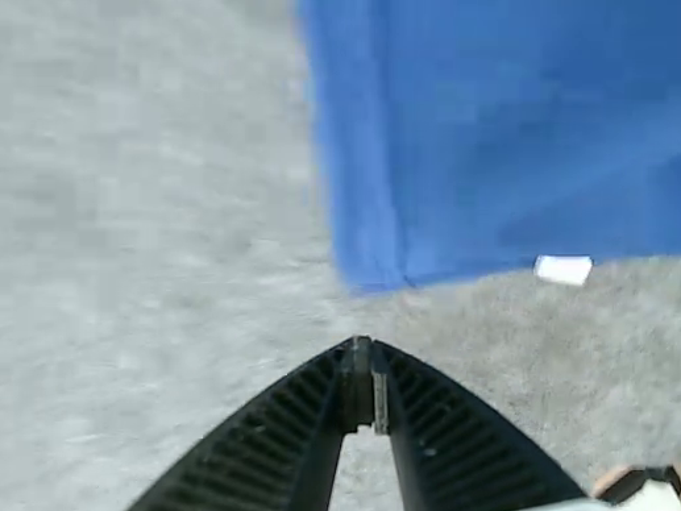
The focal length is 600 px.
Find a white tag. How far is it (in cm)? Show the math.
Pixel: (561, 270)
Endpoints: (532, 270), (590, 270)
Apparent size = 590 − 532 = 58 px
True size ≈ 1.8 cm
Depth = focal length × true size ÷ apparent size = 600 × 1.8 ÷ 58 = 18.6 cm
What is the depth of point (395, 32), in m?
0.146
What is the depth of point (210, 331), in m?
0.187
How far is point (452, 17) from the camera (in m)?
0.146
